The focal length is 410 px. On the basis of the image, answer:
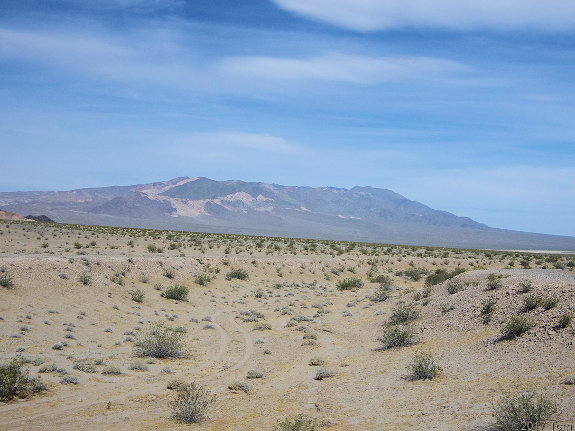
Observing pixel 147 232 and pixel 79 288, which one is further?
pixel 147 232

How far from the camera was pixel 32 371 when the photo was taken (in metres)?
11.0

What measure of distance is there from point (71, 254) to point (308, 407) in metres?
25.4

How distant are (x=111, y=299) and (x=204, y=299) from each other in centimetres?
583

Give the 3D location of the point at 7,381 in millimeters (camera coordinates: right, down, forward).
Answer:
(-6289, 3738, 9338)

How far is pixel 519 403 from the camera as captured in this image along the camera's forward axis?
22.8ft

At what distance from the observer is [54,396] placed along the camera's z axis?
9.82 m

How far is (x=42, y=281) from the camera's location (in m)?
19.7

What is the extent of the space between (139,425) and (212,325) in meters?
10.7

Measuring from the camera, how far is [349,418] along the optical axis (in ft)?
29.2

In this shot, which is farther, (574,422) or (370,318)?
(370,318)

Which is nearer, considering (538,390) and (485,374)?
(538,390)

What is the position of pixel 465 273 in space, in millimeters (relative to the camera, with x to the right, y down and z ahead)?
(9496, 3121, 21490)

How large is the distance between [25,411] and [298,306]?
1687 cm

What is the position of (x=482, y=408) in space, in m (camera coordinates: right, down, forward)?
(3.89, 3.85, 8.03)

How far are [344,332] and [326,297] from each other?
10.3 m

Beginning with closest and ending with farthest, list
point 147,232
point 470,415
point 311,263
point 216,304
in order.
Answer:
point 470,415 < point 216,304 < point 311,263 < point 147,232

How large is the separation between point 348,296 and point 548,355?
1852cm

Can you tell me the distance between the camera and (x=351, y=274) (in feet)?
128

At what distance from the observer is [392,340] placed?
14171mm

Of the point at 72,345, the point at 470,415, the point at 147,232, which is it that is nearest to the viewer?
the point at 470,415

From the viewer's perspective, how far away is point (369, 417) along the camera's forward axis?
8797 millimetres

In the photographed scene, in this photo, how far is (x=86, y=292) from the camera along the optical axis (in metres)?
20.5
